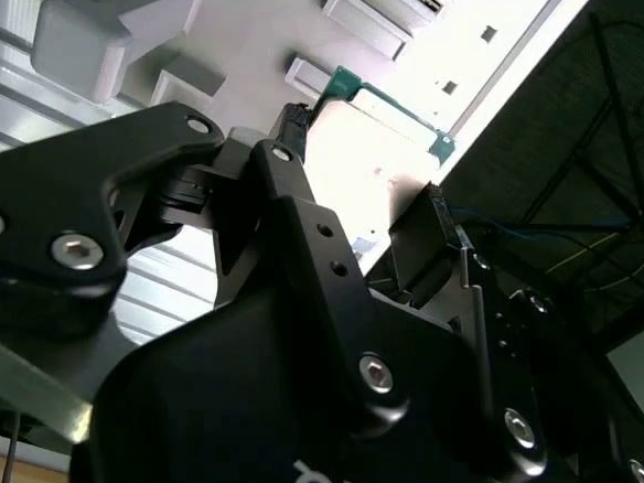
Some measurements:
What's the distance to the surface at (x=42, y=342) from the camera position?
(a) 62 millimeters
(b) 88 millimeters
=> (a) 62 millimeters
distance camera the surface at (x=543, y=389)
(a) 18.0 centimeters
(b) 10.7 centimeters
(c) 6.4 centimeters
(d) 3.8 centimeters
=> (b) 10.7 centimeters
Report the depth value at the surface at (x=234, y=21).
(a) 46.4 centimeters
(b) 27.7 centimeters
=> (b) 27.7 centimeters
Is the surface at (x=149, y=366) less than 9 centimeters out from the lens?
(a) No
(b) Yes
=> (b) Yes
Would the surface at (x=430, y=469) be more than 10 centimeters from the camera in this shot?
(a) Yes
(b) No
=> (b) No
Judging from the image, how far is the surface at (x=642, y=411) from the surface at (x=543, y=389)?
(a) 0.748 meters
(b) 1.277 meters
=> (b) 1.277 meters
